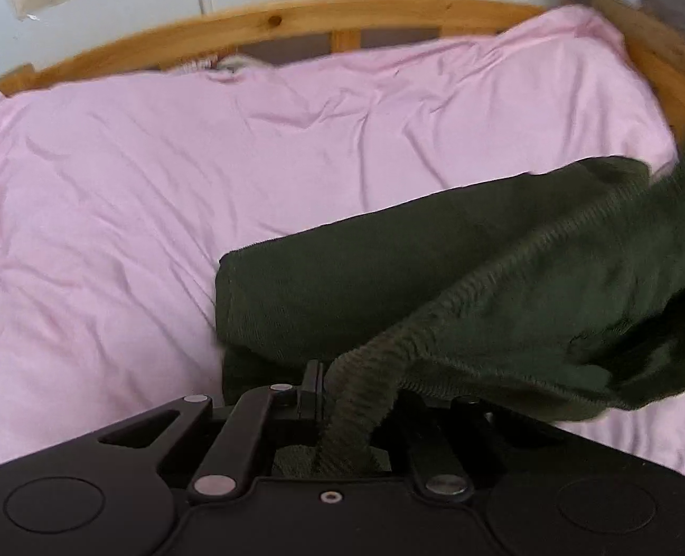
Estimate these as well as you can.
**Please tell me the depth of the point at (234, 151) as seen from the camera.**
about 44 cm

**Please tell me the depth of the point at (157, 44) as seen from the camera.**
about 44 cm

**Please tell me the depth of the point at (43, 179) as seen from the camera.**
about 30 cm

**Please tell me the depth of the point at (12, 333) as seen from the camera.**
about 23 cm

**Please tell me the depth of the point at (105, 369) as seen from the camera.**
about 25 cm

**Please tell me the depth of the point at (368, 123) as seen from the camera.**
about 51 cm

